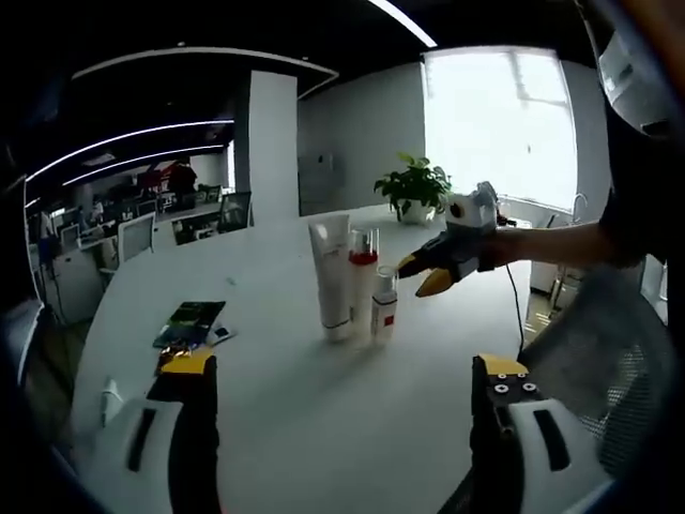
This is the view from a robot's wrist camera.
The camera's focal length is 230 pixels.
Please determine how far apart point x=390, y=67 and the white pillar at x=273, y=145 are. 1.93 m
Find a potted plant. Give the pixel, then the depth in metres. x=414, y=190, 1.00 m
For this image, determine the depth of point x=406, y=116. 2.34 m
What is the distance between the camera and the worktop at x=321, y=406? 0.22 m
